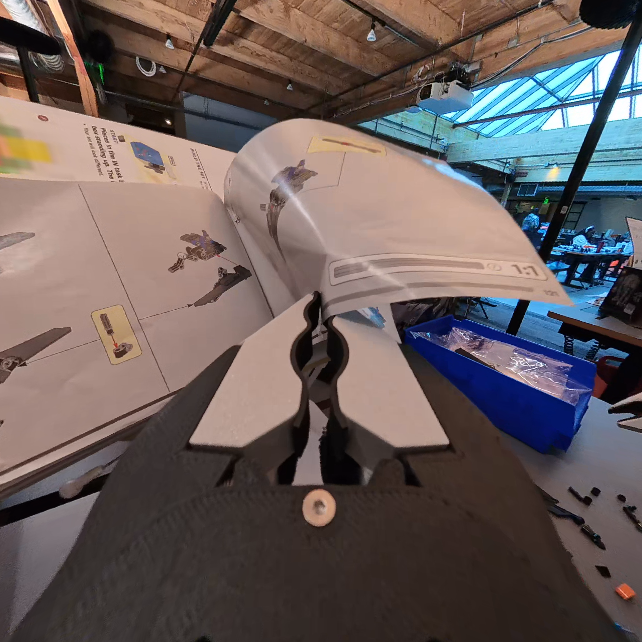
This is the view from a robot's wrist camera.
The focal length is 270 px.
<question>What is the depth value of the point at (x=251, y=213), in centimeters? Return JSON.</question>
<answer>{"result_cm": 19}</answer>
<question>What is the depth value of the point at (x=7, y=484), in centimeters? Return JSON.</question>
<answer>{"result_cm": 13}</answer>
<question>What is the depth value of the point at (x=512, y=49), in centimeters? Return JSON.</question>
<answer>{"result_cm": 351}</answer>
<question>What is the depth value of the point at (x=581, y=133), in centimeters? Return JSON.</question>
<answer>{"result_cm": 476}</answer>
